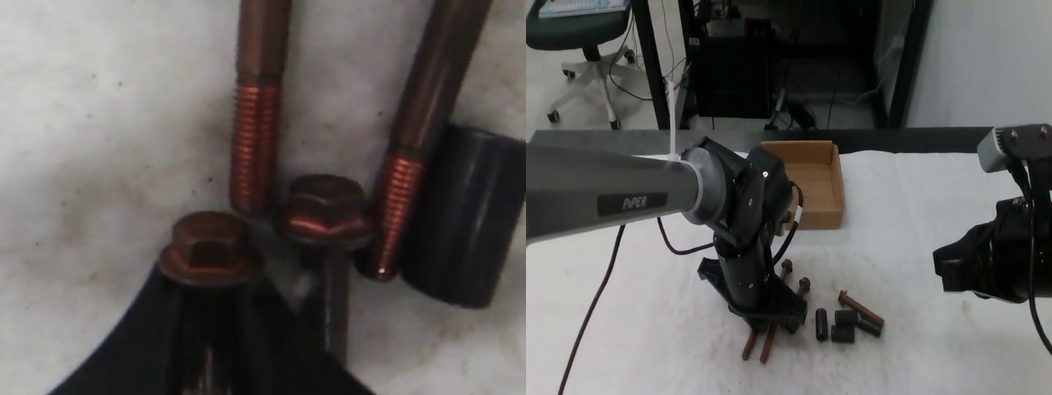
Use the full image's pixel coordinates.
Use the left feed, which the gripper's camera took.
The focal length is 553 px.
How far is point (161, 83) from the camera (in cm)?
11.0
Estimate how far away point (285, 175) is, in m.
0.115
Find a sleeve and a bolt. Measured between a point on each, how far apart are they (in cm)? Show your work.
Sleeve: pixel (473, 217), depth ≈ 10.4 cm
Bolt: pixel (209, 248), depth ≈ 10.3 cm
Difference in the image plane ≈ 5.0 cm
Depth difference = 10.4 - 10.3 = 0.1 cm
Distance = √(difference in the image plane² + depth difference²) = √(5.0² + 0.1²) = 5.0 cm
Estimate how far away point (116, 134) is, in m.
0.112
